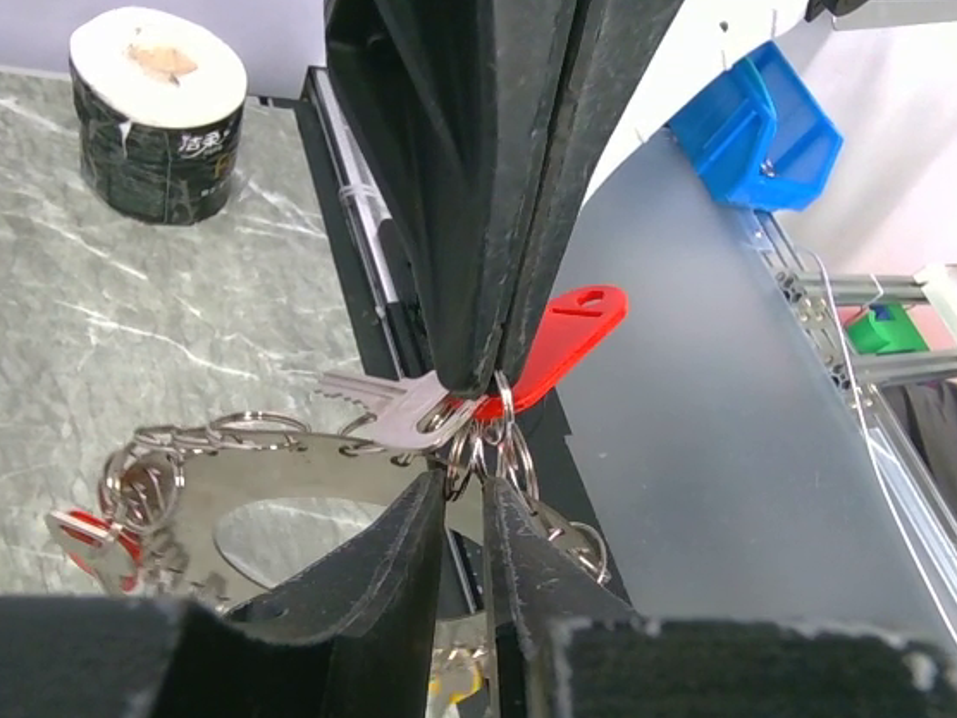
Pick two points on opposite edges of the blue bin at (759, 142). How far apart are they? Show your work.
Actual span ~ 17.8 cm
Edge pixels: (704, 184), (815, 103)
Span in pixels = sqrt((815 - 704)**2 + (184 - 103)**2) = 137 px
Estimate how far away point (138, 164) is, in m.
0.436
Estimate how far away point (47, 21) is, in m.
0.524
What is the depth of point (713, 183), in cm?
82.4
